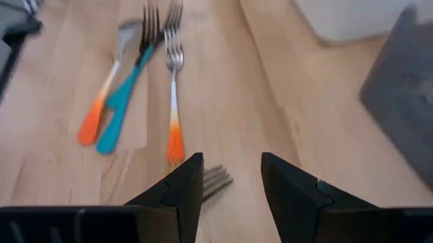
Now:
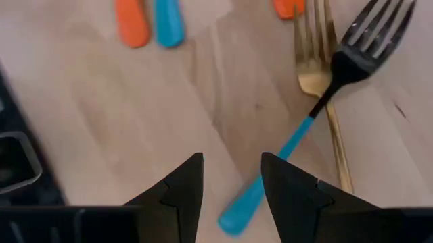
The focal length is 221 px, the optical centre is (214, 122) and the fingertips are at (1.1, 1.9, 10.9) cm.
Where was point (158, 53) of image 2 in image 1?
[93, 155]
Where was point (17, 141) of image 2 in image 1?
out of view
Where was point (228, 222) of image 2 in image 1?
out of view
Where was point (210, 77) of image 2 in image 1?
[113, 182]
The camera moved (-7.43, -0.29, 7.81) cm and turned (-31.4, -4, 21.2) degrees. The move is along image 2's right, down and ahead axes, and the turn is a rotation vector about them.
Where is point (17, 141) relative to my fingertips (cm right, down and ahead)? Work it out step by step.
Match in image 1: out of view, so can't triangulate
Depth ≈ 17.6 cm
Right of the camera ≈ -16.0 cm
Down from the camera ≈ 1.5 cm
Offset = (right, down, depth) − fingertips = (-16.0, 1.5, 17.6) − (1.1, 1.9, 10.9) = (-17.1, -0.4, 6.7) cm
Between the fingers? no
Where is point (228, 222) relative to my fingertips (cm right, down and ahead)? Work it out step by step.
Match in image 1: out of view, so can't triangulate
Depth ≈ 14.8 cm
Right of the camera = (x − centre x) × depth ÷ focal length = (228 − 214) × 14.8 ÷ 221 = 0.9 cm
Down from the camera = (y − centre y) × depth ÷ focal length = (222 − 122) × 14.8 ÷ 221 = 6.7 cm
Offset = (right, down, depth) − fingertips = (0.9, 6.7, 14.8) − (1.1, 1.9, 10.9) = (-0.2, 4.8, 3.9) cm
Between the fingers? no
